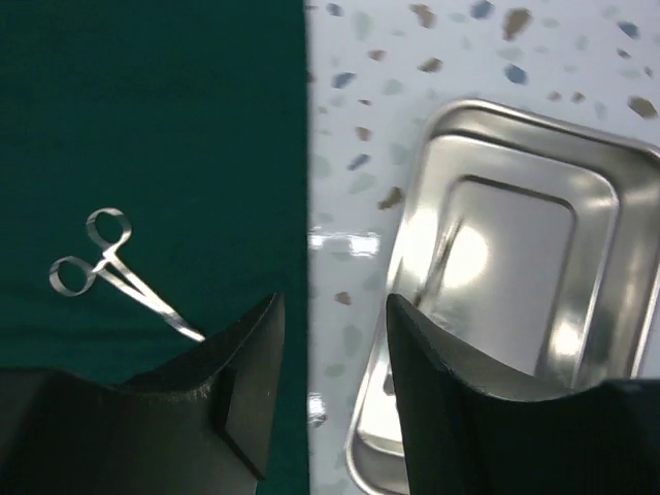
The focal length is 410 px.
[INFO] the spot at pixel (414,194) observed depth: 27.7 cm
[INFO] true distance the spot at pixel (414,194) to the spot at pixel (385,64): 9.2 cm
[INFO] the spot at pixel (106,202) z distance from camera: 26.9 cm
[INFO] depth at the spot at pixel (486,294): 27.7 cm
